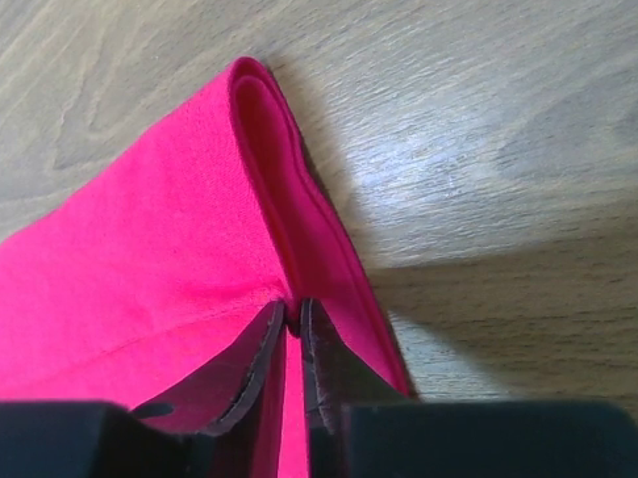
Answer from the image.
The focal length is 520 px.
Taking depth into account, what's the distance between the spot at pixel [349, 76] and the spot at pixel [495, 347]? Roughly 8 cm.
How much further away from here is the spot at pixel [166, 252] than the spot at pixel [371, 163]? Roughly 4 cm.
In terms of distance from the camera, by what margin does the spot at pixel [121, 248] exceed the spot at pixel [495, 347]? Roughly 7 cm.
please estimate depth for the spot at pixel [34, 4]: Roughly 22 cm.
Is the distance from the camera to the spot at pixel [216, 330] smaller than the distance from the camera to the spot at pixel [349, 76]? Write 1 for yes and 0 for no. 0
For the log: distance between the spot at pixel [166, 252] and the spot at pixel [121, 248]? Roughly 3 cm.
